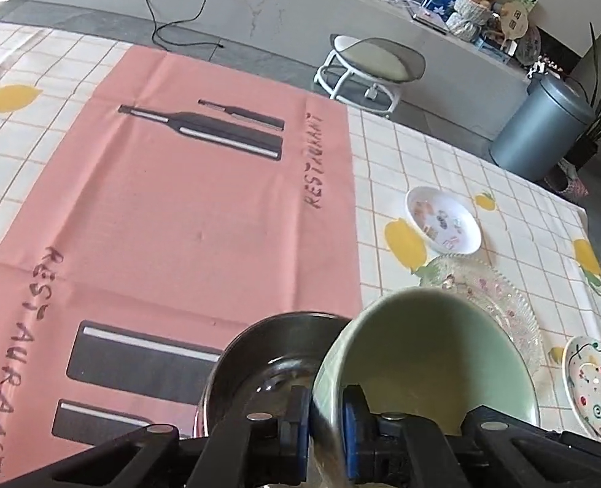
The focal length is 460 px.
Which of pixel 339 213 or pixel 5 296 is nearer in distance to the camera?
pixel 5 296

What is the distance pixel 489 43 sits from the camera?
4.924 feet

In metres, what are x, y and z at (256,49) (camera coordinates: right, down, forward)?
(-0.156, -0.666, 1.465)

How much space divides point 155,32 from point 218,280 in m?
1.32

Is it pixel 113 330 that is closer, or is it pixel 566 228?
pixel 113 330

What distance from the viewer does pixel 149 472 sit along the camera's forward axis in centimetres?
7.4

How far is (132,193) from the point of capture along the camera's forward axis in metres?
0.36

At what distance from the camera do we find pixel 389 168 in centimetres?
51.7

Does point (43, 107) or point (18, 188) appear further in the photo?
point (43, 107)

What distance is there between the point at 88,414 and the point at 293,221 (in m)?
0.24

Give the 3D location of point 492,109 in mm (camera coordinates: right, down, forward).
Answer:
(709, -521, 1573)

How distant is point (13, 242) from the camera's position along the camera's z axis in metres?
0.29

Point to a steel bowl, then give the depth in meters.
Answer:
[268, 363], 0.214 meters

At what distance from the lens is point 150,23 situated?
54.19 inches

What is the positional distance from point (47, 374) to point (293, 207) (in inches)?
10.00

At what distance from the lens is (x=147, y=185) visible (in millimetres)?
372

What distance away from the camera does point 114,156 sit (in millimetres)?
380

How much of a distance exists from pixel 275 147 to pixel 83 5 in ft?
4.49
